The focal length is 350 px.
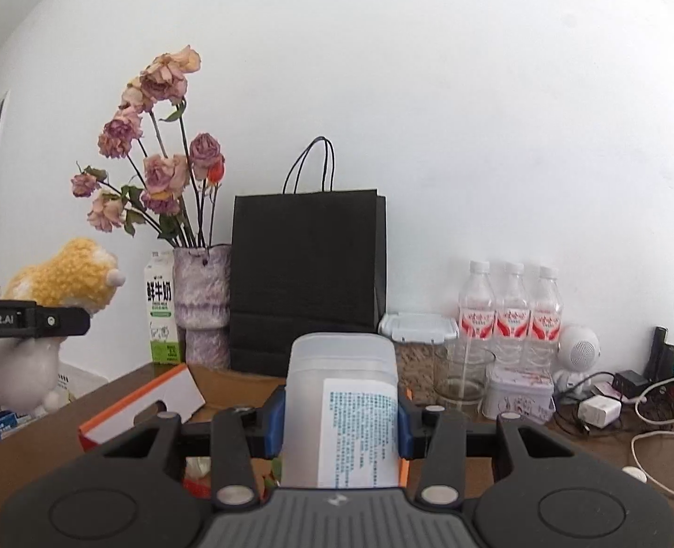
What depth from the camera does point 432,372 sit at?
49.6 centimetres

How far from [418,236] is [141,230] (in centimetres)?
64.9

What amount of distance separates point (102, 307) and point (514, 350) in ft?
1.839

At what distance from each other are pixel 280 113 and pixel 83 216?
688mm

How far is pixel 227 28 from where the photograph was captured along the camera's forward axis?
0.653 m

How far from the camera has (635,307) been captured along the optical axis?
1.583ft

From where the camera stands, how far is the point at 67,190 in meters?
0.853

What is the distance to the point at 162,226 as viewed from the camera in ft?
1.926

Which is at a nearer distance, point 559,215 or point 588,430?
point 588,430

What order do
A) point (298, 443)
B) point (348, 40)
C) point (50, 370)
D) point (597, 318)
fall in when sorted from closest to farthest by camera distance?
1. point (298, 443)
2. point (50, 370)
3. point (597, 318)
4. point (348, 40)

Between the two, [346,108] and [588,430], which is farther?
[346,108]

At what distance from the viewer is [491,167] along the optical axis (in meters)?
0.546

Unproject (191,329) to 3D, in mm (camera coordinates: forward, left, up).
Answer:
(607, 273, -99)

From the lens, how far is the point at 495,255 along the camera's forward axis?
559 mm

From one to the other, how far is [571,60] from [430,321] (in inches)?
23.56

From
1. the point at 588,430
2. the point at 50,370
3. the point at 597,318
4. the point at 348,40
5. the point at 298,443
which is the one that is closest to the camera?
the point at 298,443

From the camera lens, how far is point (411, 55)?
0.559 meters

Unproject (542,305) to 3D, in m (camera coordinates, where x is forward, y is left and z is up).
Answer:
(0.503, -0.338, -0.044)

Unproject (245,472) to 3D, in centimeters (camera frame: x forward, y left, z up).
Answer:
(6.0, 1.9, -4.0)

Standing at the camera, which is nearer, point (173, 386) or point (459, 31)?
point (173, 386)

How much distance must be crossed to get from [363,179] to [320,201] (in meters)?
0.126

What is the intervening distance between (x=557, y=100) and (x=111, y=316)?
117.8 cm

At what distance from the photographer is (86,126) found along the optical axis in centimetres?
80.8
